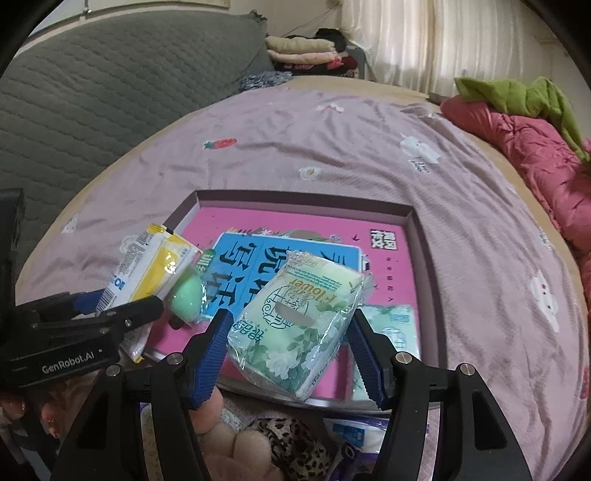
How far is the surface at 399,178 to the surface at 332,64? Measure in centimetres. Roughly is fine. Roughly 156 centimetres.
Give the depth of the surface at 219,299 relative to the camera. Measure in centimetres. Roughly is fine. The surface at 219,299 sits about 21 centimetres away.
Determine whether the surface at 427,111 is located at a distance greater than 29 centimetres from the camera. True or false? true
